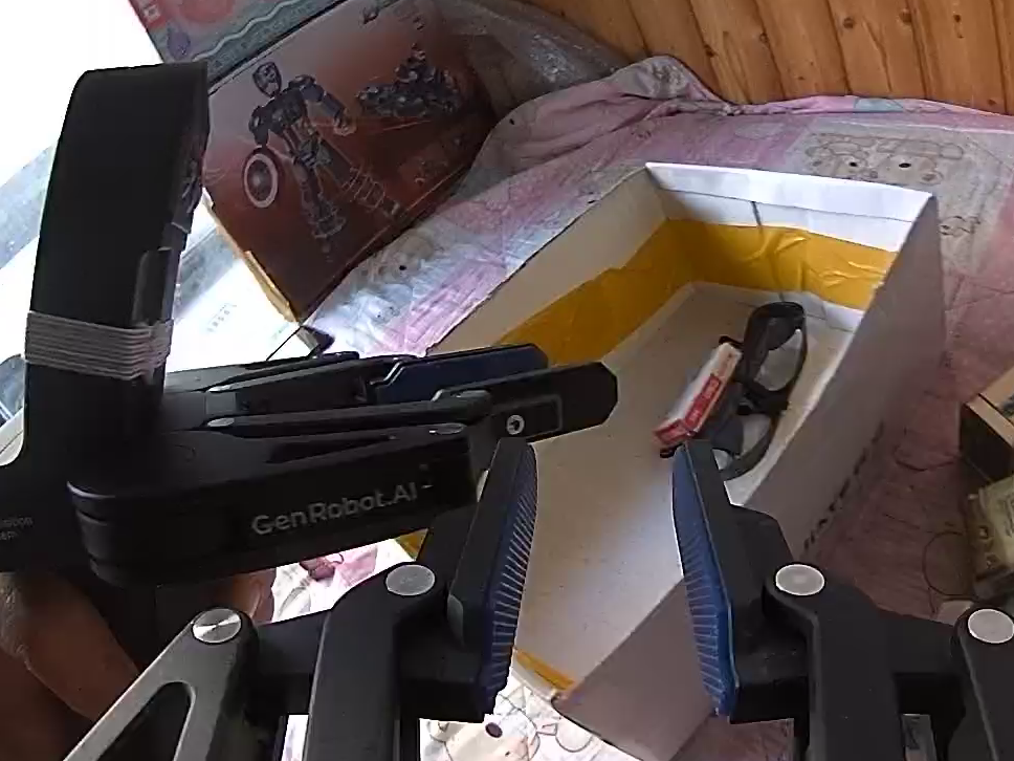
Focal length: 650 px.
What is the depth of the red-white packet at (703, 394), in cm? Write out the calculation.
True span ≈ 8.3 cm
Opposite edges: (662, 452), (737, 349)
Span in pixels = √((737 − 662)² + (452 − 349)²) = 127 px
Distance from the camera = focal length × true span / span in pixels = 650 × 8.3 / 127 = 42.5 cm
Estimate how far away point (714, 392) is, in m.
0.399
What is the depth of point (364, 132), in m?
0.845
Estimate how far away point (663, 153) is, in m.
0.759
